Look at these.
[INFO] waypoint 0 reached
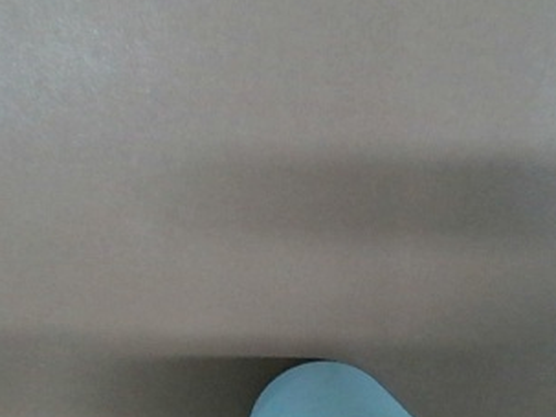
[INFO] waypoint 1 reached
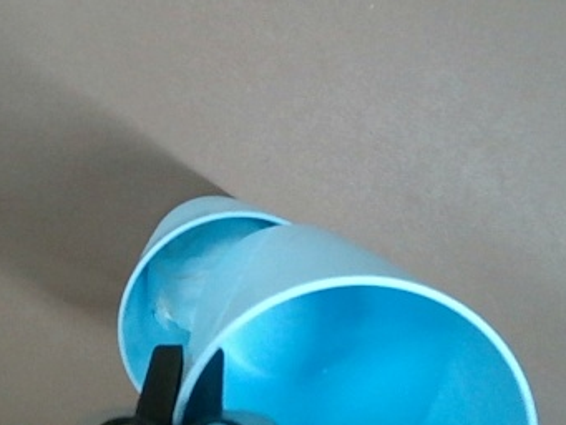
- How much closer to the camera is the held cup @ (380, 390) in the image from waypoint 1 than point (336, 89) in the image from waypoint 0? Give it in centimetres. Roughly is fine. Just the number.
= 7
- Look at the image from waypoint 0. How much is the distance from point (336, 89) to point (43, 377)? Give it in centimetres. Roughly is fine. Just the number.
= 16
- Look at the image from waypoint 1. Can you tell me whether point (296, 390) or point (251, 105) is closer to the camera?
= point (296, 390)
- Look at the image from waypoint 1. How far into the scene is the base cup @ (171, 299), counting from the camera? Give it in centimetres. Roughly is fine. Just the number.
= 27
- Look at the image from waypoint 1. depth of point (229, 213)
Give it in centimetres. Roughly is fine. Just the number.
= 26
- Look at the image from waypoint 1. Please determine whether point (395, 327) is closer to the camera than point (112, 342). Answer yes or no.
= yes
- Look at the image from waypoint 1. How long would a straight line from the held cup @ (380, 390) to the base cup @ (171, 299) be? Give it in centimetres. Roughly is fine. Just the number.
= 11
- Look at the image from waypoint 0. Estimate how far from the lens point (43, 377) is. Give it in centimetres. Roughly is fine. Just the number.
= 27
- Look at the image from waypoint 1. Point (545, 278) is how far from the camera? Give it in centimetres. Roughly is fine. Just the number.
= 32
